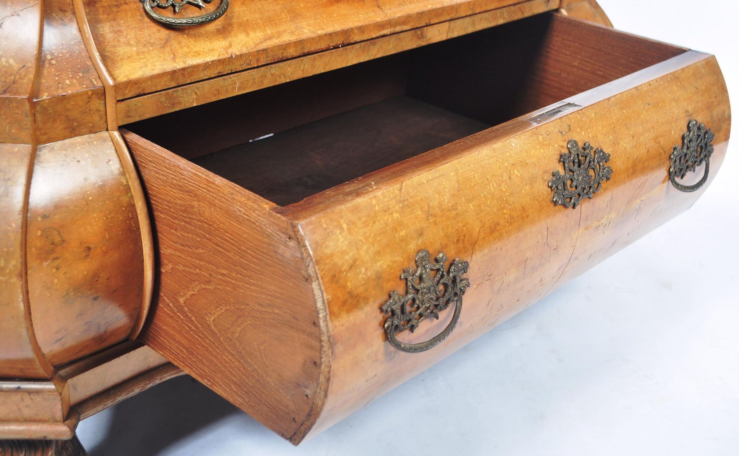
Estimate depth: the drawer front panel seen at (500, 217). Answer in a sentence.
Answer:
The drawer front panel seen at (500, 217) lies at roughly 1413 mm from the camera.
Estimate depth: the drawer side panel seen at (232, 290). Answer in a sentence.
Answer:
The drawer side panel seen at (232, 290) lies at roughly 1335 mm from the camera.
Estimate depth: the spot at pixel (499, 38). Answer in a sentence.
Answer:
The spot at pixel (499, 38) lies at roughly 2043 mm from the camera.
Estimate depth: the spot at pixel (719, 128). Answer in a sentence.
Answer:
The spot at pixel (719, 128) lies at roughly 1792 mm from the camera.
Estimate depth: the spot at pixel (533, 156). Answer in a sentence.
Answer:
The spot at pixel (533, 156) lies at roughly 1465 mm from the camera.
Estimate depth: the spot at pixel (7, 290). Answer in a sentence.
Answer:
The spot at pixel (7, 290) lies at roughly 1351 mm from the camera.
